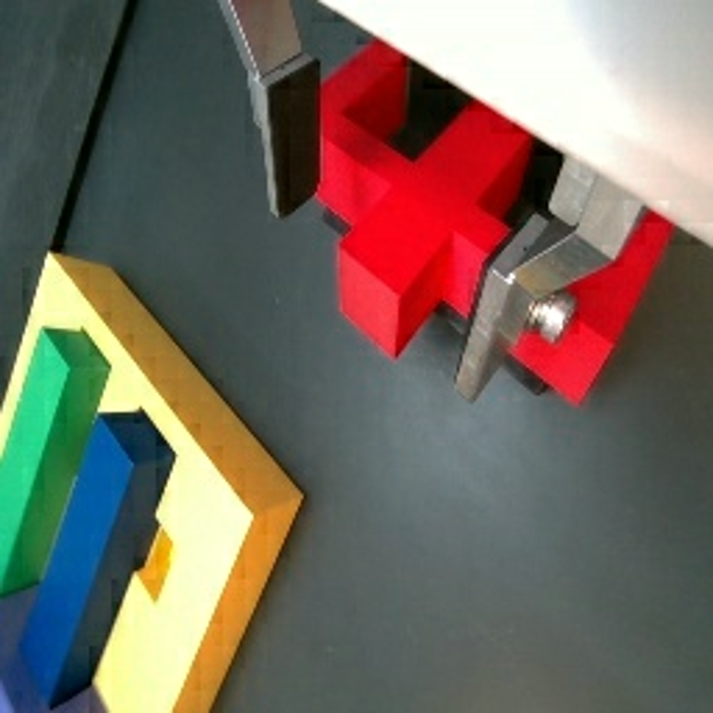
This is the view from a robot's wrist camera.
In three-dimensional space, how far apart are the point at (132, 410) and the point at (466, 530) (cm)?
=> approx. 20.9 centimeters
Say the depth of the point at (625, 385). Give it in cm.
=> approx. 20.2 centimeters
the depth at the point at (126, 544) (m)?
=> approx. 0.254 meters
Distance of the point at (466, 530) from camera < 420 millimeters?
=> yes
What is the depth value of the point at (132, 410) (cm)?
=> approx. 27.4 centimeters
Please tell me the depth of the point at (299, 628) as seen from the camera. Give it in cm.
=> approx. 27.7 centimeters
